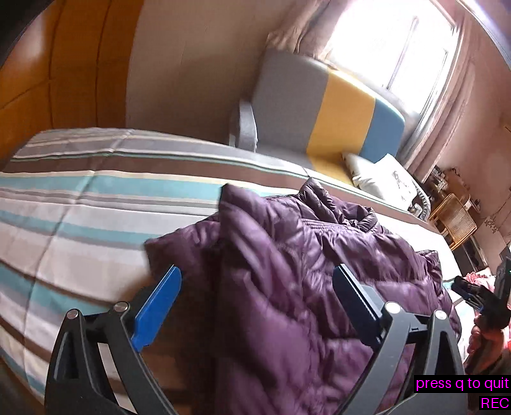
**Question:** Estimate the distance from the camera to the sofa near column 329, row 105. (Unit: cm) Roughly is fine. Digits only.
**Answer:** 91

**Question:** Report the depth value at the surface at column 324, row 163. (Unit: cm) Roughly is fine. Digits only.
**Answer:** 102

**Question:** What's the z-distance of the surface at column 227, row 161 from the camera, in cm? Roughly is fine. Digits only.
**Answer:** 38

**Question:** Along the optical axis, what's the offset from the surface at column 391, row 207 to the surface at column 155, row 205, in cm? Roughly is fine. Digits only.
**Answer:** -26

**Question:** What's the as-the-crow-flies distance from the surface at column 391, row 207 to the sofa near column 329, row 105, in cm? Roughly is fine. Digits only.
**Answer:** 70

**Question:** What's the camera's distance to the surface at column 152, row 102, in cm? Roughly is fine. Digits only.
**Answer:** 113

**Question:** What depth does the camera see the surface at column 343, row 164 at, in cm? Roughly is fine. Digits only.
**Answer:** 107

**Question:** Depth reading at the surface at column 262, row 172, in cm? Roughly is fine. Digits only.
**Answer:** 39

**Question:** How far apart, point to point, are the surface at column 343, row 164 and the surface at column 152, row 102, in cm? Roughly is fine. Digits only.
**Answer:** 139

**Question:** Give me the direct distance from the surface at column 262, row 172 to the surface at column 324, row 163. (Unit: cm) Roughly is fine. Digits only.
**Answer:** 76

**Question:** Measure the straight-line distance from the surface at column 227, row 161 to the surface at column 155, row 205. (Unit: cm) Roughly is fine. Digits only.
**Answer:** 17

